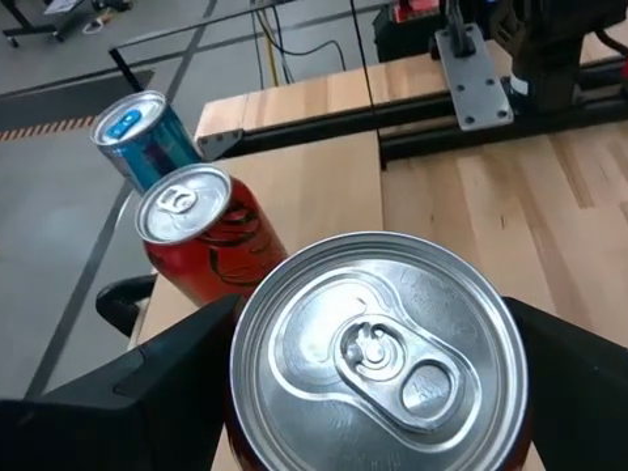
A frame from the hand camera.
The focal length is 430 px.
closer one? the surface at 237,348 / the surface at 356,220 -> surface at 237,348
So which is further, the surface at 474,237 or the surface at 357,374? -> surface at 474,237
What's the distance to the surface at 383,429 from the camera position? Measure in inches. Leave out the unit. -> 2.8
